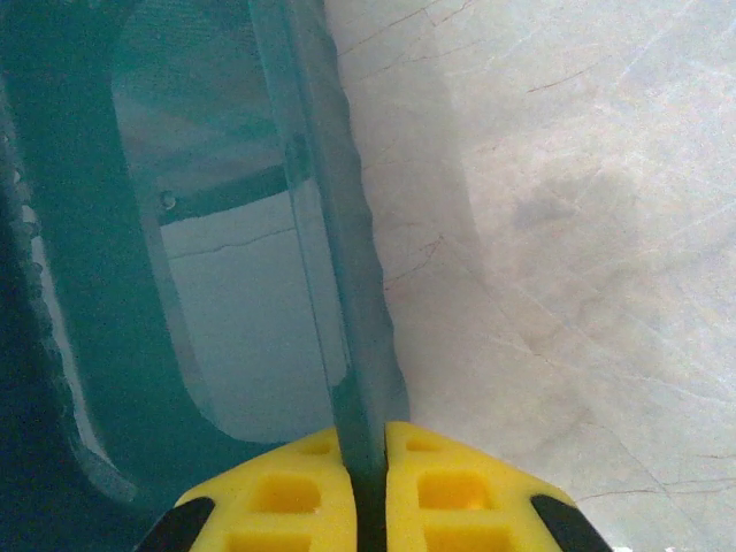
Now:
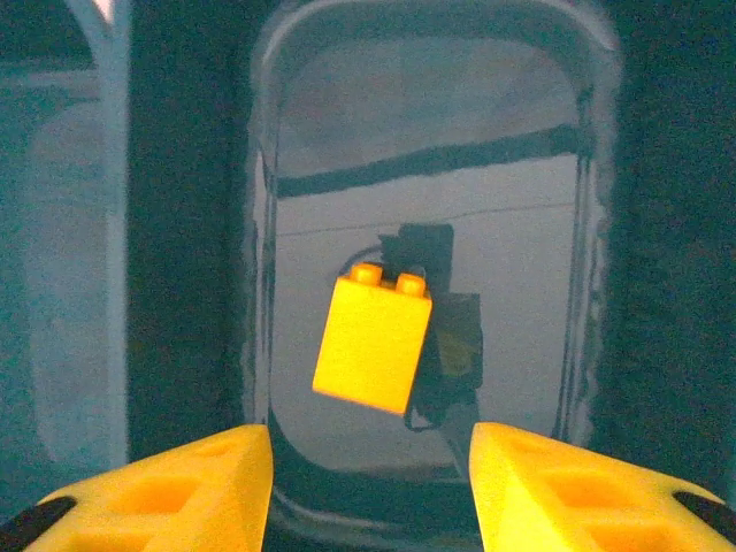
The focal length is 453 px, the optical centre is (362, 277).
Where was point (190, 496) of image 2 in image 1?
on the gripper
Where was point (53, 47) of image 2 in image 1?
out of view
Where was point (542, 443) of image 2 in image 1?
on the gripper
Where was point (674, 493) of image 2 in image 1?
on the gripper
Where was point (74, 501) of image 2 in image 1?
on the gripper
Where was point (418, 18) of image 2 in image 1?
out of view
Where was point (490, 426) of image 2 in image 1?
on the gripper
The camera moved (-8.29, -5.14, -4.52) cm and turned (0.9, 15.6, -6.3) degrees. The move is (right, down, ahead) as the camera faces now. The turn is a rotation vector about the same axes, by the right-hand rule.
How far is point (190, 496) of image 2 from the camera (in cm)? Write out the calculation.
Match in image 1: it moves with the camera, so can't triangulate
Estimated depth ≈ 6.7 cm
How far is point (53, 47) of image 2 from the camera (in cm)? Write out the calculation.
Match in image 1: out of view, so can't triangulate
Estimated depth ≈ 18.2 cm
